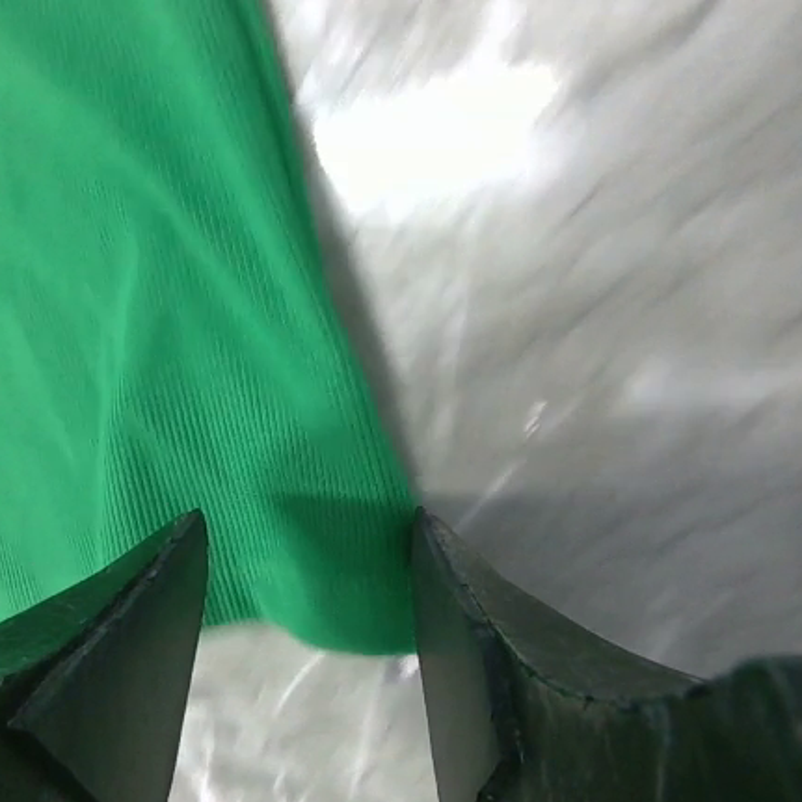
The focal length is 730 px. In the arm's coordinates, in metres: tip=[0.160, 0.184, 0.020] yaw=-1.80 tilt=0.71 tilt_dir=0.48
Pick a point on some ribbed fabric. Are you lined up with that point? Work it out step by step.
Ribbed fabric: at (30, 330)
Where the gripper would land if it went straight down: (324, 520)
Gap right in the image ≈ -0.089 m
Gap up in the image ≈ 0.031 m
Image right, in the arm's axes = (cos(yaw), sin(yaw)) = (cos(-1.80), sin(-1.80)) = (-0.227, -0.974)
Image up, in the arm's axes = (-sin(yaw), cos(yaw)) = (0.974, -0.227)
Move = gap right · image right + gap up · image up = -0.089 · (-0.227, -0.974) + 0.031 · (0.974, -0.227) = (0.050, 0.080) m
Target = tip + move = (0.160, 0.184) + (0.050, 0.080) = (0.210, 0.264) m
Length of the move = √(0.050² + 0.080²) = 0.094 m
Lined up (within 0.02 m)? 0.094 ≥ 0.02, so no
